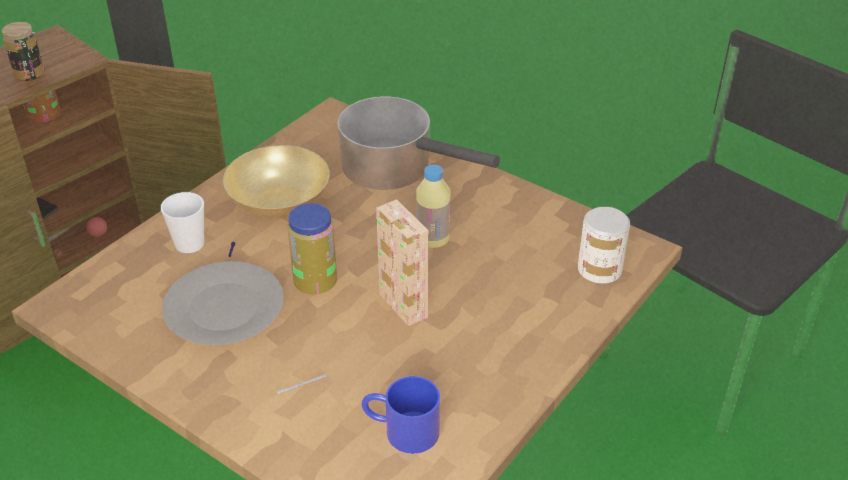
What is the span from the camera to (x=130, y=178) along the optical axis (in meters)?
2.915

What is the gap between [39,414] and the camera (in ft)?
8.832

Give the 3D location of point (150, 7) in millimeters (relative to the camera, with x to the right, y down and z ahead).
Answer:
(-782, -665, 2946)

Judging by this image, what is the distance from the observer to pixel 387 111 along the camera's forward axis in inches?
77.89

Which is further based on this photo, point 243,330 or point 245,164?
point 245,164

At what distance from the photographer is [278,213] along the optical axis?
1.776 m

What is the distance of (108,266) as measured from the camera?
173.6cm

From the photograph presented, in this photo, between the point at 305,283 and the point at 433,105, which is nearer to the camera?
the point at 305,283

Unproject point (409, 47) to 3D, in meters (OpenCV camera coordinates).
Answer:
(-0.058, -0.771, 4.126)

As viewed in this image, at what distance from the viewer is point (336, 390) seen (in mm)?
1528

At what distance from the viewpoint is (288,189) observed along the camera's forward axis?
6.202 feet

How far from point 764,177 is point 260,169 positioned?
2139 mm

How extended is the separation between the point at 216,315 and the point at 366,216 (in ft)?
1.121

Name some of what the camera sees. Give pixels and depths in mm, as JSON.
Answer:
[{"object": "bowl", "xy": [276, 180], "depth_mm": 1905}, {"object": "pot", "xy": [392, 131], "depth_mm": 2006}]

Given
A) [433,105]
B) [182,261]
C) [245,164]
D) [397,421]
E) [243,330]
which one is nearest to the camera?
[397,421]

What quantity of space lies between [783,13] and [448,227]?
10.209ft

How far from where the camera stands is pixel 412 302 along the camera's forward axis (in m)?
1.599

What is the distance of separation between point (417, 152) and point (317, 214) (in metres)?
0.322
